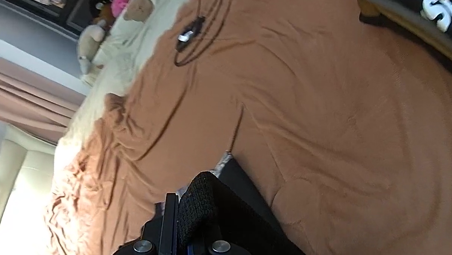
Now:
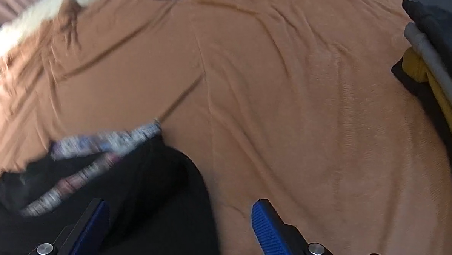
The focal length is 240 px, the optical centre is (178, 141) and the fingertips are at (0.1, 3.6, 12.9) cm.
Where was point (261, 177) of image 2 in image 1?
[306, 149]
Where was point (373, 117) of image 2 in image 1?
[360, 66]
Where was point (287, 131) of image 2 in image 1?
[311, 111]
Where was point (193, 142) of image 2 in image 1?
[256, 152]
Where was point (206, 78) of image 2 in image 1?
[246, 107]
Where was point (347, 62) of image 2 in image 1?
[328, 38]
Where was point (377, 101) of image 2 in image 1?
[358, 53]
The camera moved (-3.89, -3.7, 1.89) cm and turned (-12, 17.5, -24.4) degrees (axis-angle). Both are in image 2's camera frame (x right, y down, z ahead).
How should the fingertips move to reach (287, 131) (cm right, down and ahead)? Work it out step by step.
Match in image 1: (311, 111)
Lens distortion: noticeable, but triangulation still works here
Corrected for the turn = (311, 111) rotated by (12, -17.5, 24.4) degrees = (241, 105)
Shift in x = 241 − 287 = -46 px
Pixels from centre = 241 − 178 = 63 px
Depth = (focal length × move right − pixels from centre × move ahead) / shift = (240 × (-3.89) − 63 × 1.89) / (-46) = (-933.6 − 119.07) / (-46) = -1052.67 / (-46) = 22.9 cm
Right of the camera ≈ 11.1 cm
Down from the camera ≈ -1.0 cm
Offset = (right, down, depth) − fingertips = (11.1, -1.0, 22.9) − (0.1, 3.6, 12.9) = (11.0, -4.6, 10.0) cm
Would the fingertips close on that exact spot? no
